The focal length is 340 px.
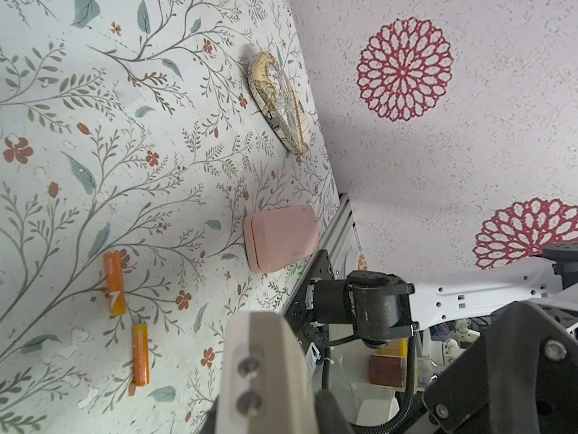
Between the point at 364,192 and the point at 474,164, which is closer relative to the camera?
the point at 474,164

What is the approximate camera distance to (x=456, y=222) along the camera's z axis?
73.3cm

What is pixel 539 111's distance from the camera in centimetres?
60.0

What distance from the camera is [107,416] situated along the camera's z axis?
0.237 metres

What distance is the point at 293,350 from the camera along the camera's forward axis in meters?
0.081

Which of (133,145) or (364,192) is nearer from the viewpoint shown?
(133,145)

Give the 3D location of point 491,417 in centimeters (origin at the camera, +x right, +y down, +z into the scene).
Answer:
(6.2, 5.8, 10.7)

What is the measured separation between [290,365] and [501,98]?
27.23 inches

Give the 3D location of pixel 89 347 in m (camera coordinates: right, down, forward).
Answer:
(-0.138, 0.084, 0.230)

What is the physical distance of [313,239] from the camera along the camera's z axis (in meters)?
0.512

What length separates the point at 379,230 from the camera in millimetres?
808

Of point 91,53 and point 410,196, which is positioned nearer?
point 91,53

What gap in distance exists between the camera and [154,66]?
1.024 ft

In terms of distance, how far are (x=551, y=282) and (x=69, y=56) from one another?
0.559 metres

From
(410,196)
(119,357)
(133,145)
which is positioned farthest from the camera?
(410,196)

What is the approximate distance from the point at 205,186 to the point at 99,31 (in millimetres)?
153

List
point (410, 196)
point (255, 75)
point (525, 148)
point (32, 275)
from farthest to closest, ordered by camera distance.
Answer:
point (410, 196), point (525, 148), point (255, 75), point (32, 275)

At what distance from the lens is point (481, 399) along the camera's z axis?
0.546ft

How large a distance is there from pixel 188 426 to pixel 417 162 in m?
0.610

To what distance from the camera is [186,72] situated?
0.350 m

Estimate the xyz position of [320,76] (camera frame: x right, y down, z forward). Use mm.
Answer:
(62, -274, 707)

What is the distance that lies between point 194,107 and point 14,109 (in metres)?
0.171

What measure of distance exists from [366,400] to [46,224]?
0.705m
